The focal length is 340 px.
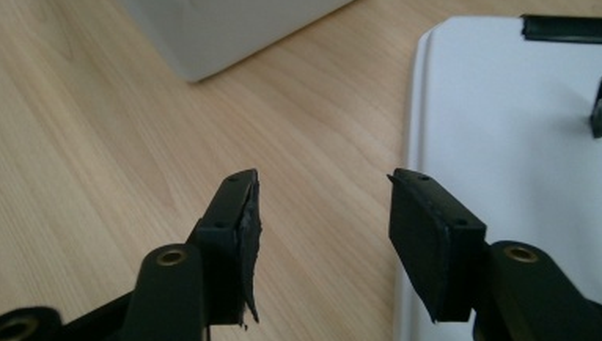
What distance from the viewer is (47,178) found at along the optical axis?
0.212 metres

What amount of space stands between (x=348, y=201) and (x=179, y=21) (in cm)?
13.2

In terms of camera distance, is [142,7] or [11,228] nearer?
[142,7]

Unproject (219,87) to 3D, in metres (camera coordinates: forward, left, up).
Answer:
(0.225, 0.054, 0.055)

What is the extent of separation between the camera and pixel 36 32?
25.3cm

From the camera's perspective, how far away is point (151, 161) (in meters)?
0.211

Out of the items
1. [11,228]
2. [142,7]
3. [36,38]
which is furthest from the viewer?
[36,38]

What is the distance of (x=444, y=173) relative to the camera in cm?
18.5

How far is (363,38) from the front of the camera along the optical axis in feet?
0.754

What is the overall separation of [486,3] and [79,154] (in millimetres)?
288

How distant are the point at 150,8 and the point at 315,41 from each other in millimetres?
108

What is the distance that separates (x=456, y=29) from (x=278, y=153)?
137 millimetres

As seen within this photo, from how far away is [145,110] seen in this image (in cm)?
22.3

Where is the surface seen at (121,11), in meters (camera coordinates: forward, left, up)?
(0.254, 0.135, 0.119)

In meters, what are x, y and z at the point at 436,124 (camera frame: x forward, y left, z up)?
(0.193, -0.076, 0.026)

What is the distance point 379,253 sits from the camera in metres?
0.184

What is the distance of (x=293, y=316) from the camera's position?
0.176 m

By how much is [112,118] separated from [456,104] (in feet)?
0.708

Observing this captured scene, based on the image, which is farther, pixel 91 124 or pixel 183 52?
pixel 91 124

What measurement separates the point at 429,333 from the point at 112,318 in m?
0.141

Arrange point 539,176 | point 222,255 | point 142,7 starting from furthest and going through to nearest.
point 539,176 > point 142,7 > point 222,255

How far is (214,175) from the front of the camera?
205 millimetres

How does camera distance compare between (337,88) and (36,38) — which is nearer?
(337,88)
